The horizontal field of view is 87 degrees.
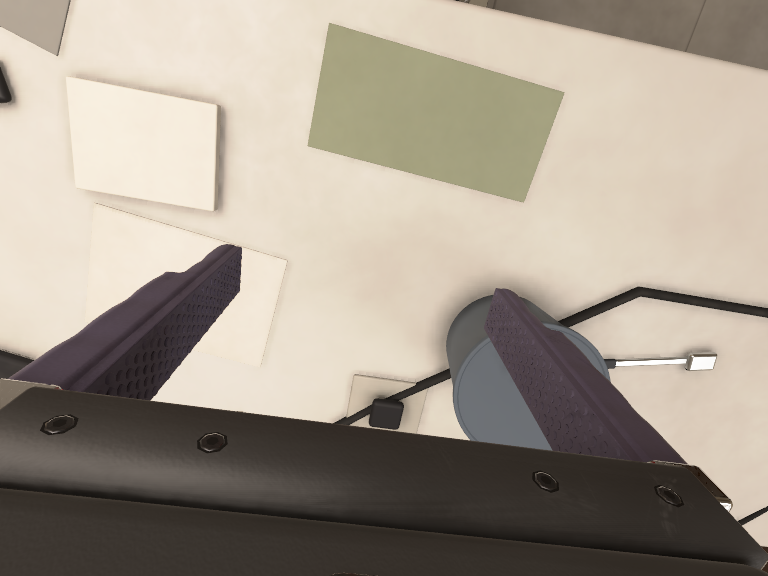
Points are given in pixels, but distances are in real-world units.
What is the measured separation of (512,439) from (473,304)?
218 mm

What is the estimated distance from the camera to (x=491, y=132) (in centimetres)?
59.1

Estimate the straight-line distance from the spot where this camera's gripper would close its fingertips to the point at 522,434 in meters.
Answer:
0.439

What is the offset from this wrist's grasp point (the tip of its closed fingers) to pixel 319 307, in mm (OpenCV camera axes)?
(-102, 32, 479)

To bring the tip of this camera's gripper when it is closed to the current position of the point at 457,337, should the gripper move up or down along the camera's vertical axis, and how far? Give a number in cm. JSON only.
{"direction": "down", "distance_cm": 7.6}

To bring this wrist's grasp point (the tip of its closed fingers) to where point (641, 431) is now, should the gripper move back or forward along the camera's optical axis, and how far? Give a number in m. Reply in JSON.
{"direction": "back", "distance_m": 0.097}

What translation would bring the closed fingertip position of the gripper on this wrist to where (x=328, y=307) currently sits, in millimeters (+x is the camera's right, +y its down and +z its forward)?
(-86, 32, 479)

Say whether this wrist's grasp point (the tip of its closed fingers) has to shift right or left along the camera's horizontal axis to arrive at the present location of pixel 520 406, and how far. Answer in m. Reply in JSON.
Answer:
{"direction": "right", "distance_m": 0.189}

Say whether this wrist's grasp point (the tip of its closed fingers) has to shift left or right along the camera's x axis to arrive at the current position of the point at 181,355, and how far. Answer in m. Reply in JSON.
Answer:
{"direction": "left", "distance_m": 0.063}

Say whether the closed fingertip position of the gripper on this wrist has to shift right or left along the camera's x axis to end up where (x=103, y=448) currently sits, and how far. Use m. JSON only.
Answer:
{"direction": "left", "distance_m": 0.035}

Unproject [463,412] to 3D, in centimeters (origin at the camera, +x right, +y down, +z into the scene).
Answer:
(10.7, 16.7, 54.4)

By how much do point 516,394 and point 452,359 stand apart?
0.108 meters

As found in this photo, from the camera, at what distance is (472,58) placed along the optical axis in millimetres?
558

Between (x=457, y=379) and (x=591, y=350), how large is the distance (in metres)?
0.173

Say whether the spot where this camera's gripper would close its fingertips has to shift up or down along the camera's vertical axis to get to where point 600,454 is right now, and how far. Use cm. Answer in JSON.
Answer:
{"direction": "down", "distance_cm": 4.5}

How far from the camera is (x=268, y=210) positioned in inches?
24.67

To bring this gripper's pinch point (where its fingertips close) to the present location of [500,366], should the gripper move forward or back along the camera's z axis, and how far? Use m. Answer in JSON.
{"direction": "forward", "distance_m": 0.317}

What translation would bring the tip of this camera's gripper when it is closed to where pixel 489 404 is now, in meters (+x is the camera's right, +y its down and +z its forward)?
(0.148, 0.154, 0.331)

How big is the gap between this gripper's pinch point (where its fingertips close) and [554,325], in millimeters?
375

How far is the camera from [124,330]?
0.366 ft
